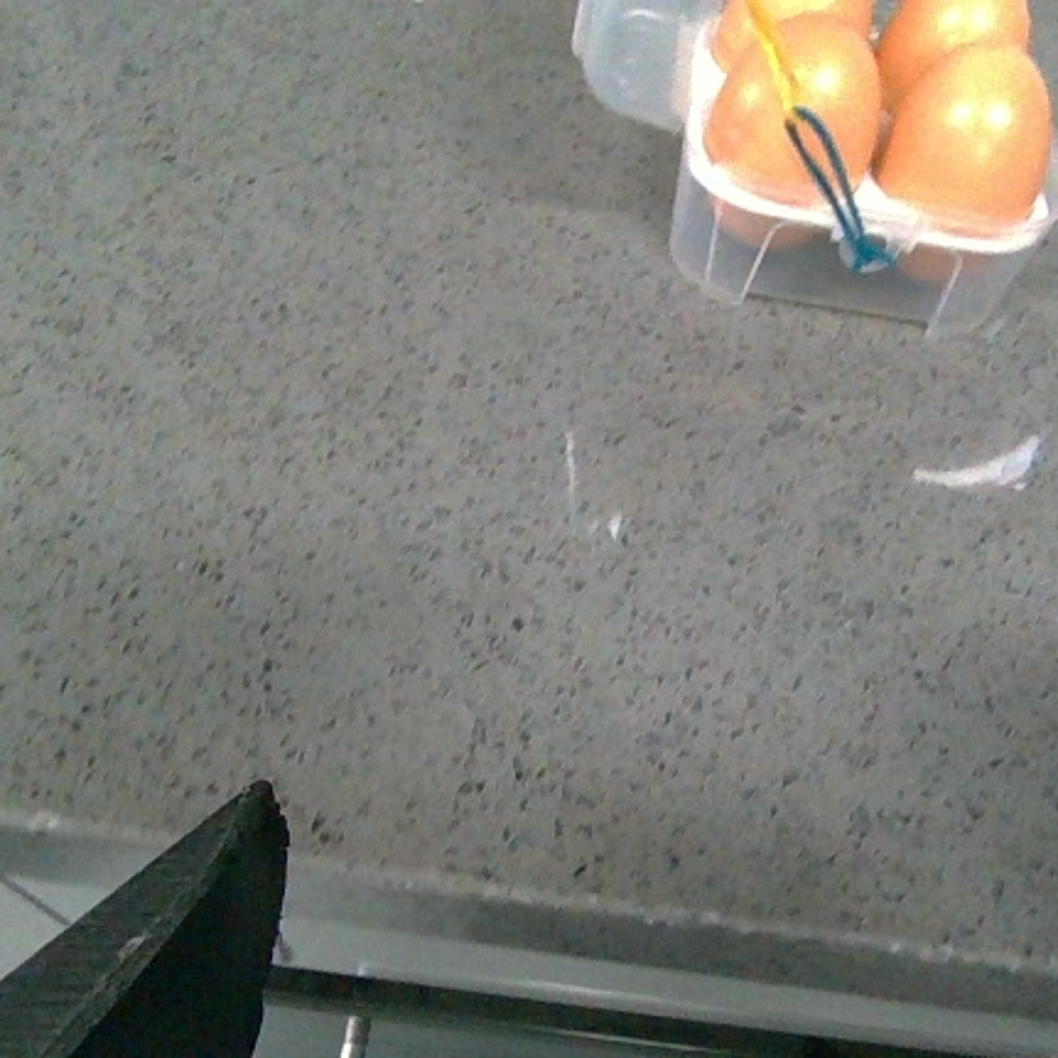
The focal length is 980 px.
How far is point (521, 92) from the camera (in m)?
0.310
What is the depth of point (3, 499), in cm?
21.0
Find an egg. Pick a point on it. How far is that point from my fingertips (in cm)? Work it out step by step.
Where the fingertips would meet: pixel (678, 810), depth: about 10.2 cm
Egg: pixel (968, 153), depth: about 23.6 cm
Forward = object depth - fingertip depth = 23.6 - 10.2 = 13.4 cm
Right of the fingertips: about 8.3 cm
Down from the fingertips: about -13.1 cm
Total distance = sqrt(forward^2 + right^2 + down^2) = sqrt(13.4^2 + 8.3^2 + (-13.1)^2) = 20.5 cm
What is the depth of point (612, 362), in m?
0.250
